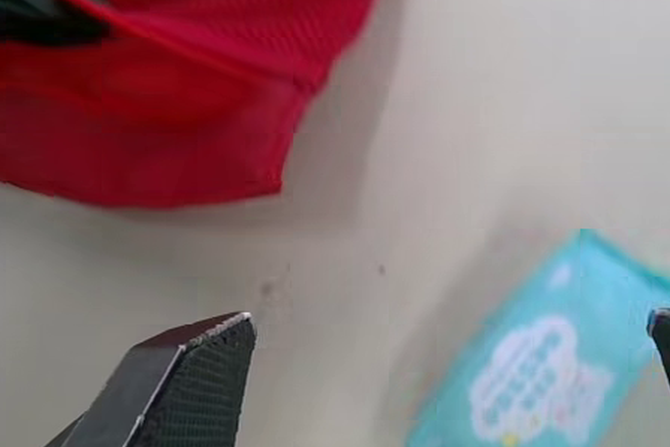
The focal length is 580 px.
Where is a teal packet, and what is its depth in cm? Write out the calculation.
Location: (533, 392)
Edges: (465, 348), (599, 438)
Apparent span = √((599 - 465)² + (438 - 348)²) = 161 px
Real span ≈ 4.8 cm
Distance = focal length · real span / apparent span = 580 · 4.8 / 161 = 17.3 cm
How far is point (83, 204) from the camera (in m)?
0.209
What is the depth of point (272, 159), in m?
0.189
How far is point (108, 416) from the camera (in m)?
0.065
